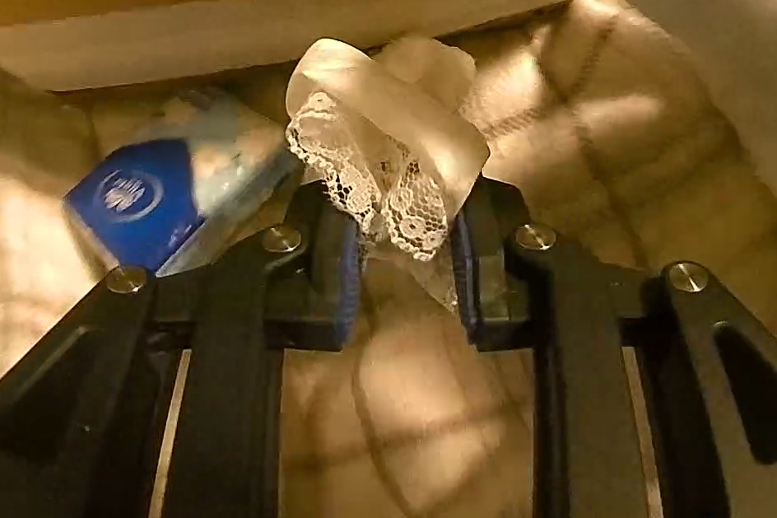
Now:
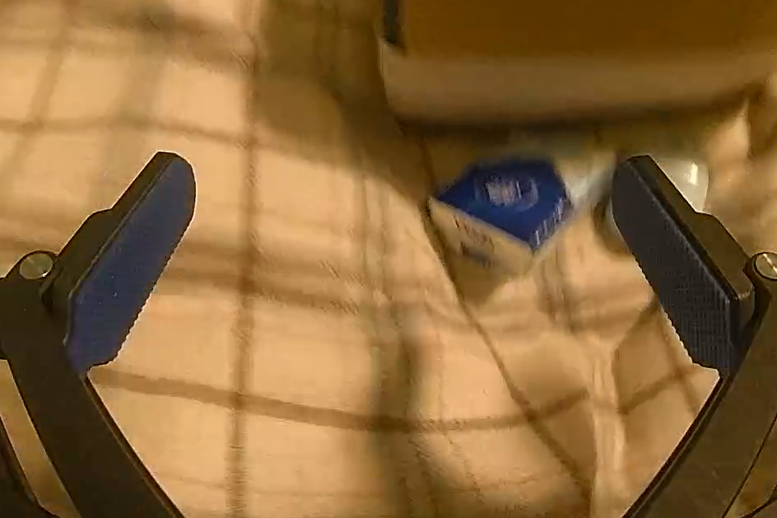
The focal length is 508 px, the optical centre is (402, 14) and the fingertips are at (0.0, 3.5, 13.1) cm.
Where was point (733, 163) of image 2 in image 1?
[516, 118]
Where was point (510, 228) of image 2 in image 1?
[122, 241]
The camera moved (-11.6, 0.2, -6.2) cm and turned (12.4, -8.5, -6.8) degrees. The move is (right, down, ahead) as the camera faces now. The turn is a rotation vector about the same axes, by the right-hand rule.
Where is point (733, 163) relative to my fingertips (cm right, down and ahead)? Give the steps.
Same point in image 1: (516, 118)
Lens distortion: too large to triangulate
Estimated depth ≈ 21.4 cm
Right of the camera ≈ 17.2 cm
Down from the camera ≈ 7.7 cm
Offset = (right, down, depth) − fingertips = (17.2, 7.7, 21.4) − (0.0, 3.5, 13.1) = (17.2, 4.2, 8.3) cm
Between the fingers? no
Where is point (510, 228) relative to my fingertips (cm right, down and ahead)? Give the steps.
Same point in image 1: (122, 241)
Lens distortion: too large to triangulate
Estimated depth ≈ 17.7 cm
Right of the camera ≈ 4.1 cm
Down from the camera ≈ 8.1 cm
Offset = (right, down, depth) − fingertips = (4.1, 8.1, 17.7) − (0.0, 3.5, 13.1) = (4.1, 4.6, 4.6) cm
Between the fingers? no
